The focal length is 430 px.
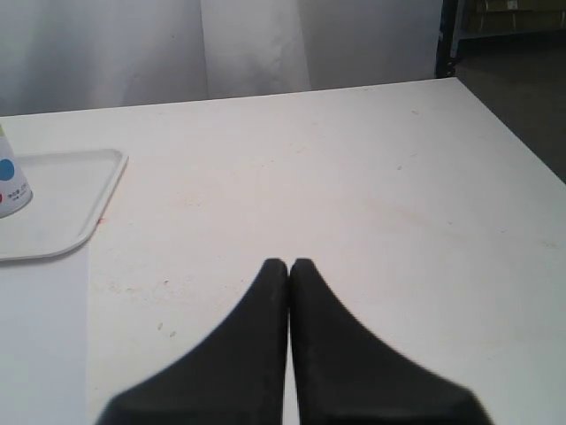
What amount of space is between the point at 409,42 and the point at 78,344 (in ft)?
2.48

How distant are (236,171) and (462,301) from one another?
0.941ft

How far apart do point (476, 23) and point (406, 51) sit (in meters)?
2.49

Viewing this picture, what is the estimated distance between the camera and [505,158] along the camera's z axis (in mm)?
505

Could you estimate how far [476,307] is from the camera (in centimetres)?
33.2

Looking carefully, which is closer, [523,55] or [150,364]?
[150,364]

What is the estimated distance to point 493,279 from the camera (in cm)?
35.4

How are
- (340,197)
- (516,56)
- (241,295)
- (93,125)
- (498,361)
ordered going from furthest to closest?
(516,56) → (93,125) → (340,197) → (241,295) → (498,361)

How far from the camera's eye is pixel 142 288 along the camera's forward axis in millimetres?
368

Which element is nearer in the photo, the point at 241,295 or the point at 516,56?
the point at 241,295

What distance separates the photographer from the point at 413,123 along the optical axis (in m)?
0.59

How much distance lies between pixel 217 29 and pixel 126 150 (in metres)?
0.30

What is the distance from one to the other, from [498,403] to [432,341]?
0.176 ft

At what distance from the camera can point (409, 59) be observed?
2.789ft

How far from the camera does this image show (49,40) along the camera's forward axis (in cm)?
76.4

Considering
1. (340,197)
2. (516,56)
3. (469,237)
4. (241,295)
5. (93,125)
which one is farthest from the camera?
(516,56)

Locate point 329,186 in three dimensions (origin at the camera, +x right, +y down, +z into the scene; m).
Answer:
(0.052, -0.008, 0.480)

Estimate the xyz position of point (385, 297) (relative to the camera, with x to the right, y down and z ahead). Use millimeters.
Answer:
(81, 82, 344)

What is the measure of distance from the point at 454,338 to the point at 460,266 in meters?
0.08

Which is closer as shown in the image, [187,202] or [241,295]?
[241,295]

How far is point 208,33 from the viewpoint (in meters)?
0.76

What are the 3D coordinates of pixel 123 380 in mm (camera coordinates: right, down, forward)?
(-108, 126, 298)

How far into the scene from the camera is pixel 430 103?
0.64 m
